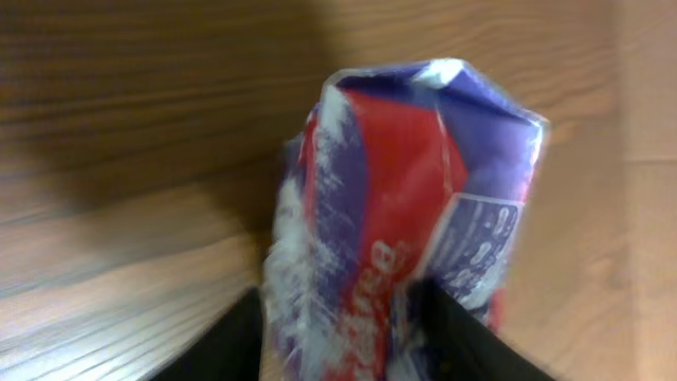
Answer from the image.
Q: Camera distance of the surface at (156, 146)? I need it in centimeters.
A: Maybe 14.8 centimeters.
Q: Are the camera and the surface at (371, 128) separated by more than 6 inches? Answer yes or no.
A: No.
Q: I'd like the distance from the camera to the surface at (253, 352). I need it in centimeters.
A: The surface at (253, 352) sits about 8.5 centimeters away.
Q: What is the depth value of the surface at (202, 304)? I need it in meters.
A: Approximately 0.160 meters.
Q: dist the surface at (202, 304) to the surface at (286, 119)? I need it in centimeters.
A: 10.0 centimeters or so.
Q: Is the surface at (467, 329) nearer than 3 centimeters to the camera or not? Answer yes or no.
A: No.
